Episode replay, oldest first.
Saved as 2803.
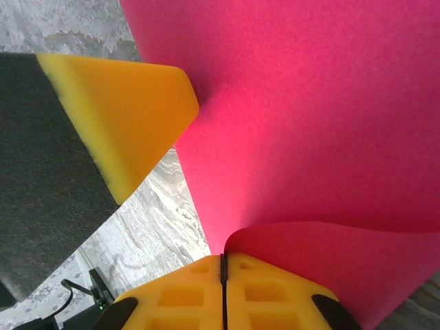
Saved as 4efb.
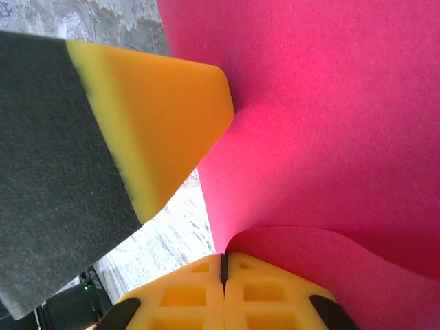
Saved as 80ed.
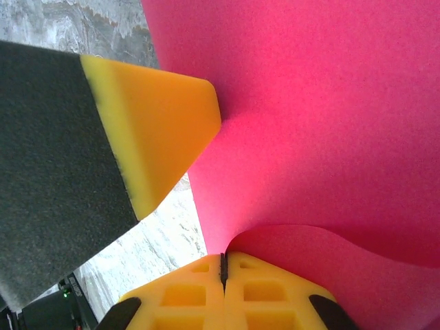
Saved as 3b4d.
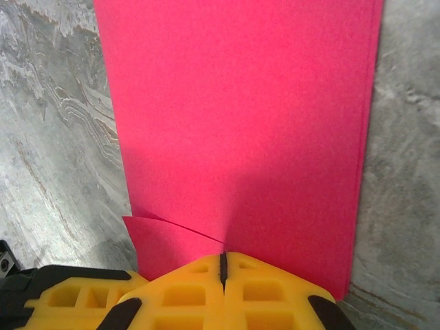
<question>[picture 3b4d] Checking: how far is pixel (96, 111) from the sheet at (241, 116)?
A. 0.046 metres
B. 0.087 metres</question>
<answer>B</answer>
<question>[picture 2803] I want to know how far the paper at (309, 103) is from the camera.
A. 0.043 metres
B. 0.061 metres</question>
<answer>B</answer>
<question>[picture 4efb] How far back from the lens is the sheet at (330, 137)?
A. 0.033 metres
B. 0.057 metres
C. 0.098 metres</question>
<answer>B</answer>
